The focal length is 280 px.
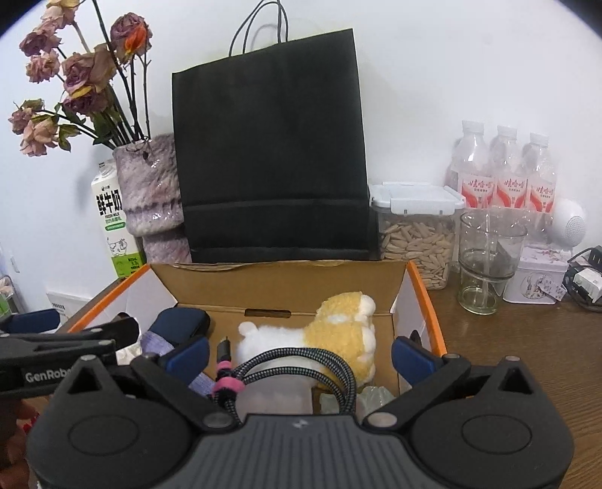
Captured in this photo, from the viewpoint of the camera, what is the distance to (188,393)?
6.5 cm

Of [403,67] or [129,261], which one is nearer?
[403,67]

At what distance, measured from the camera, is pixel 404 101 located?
33.0cm

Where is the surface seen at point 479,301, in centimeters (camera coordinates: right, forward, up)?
(21.3, 28.7, -3.6)

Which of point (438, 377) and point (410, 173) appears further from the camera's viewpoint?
point (410, 173)

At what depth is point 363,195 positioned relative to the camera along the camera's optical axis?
0.297 m

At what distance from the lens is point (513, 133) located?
0.277 meters

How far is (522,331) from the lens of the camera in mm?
245

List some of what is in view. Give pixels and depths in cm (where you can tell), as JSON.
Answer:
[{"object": "yellow-and-white plush toy", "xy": [338, 334], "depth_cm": 20.6}, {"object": "coiled braided cable", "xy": [301, 361]}, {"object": "glass", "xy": [489, 259]}, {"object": "seed jar", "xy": [415, 237], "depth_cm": 31.4}, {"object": "tin", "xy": [538, 278], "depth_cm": 26.6}]

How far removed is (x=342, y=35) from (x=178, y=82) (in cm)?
22.1

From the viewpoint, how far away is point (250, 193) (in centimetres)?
33.8

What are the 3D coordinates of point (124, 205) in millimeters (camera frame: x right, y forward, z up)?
(-276, 365, 103)

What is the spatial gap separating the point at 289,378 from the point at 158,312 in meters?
0.232

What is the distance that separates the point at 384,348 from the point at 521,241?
0.687 feet

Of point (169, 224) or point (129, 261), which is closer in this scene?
point (169, 224)

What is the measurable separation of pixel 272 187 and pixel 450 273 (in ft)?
0.856

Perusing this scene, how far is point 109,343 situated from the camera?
10.3cm

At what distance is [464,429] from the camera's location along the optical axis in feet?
0.153
